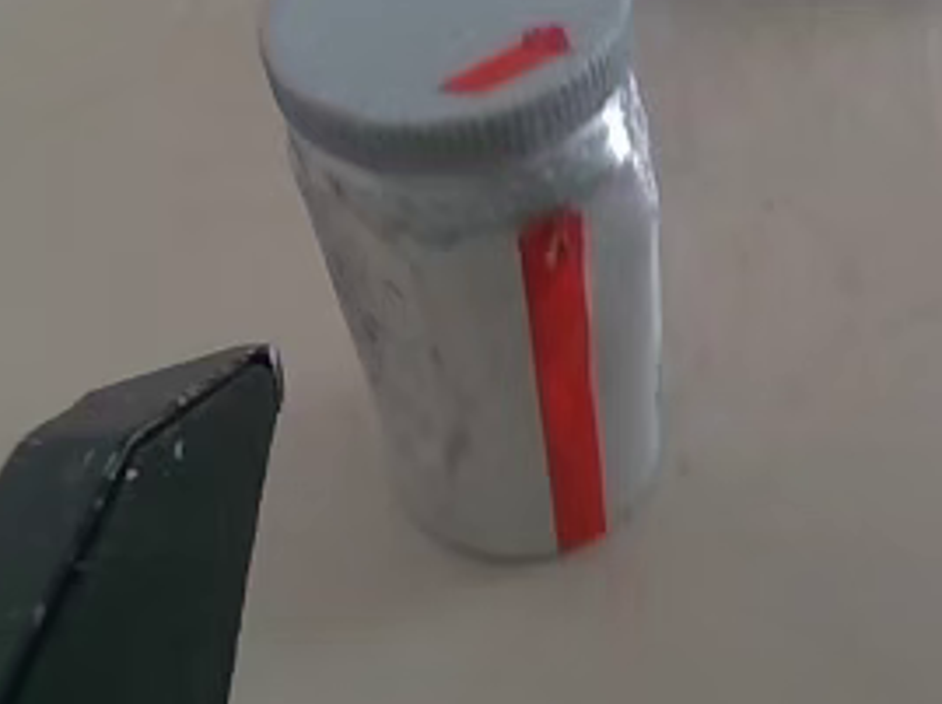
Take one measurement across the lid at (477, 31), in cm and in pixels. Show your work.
Physical size ≈ 4.6 cm
Edge pixels: (264, 31), (628, 31)
Apparent size = 628 - 264 = 364 px
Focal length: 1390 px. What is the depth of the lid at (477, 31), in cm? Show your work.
Distance = focal length * physical size / apparent size = 1390 * 4.6 / 364 = 17.6 cm
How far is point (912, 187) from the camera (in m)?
0.290
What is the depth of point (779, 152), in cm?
29.9
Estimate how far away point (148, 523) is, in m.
0.077
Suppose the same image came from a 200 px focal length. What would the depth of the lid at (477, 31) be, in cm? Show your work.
Distance = focal length * physical size / apparent size = 200 * 4.6 / 364 = 2.5 cm
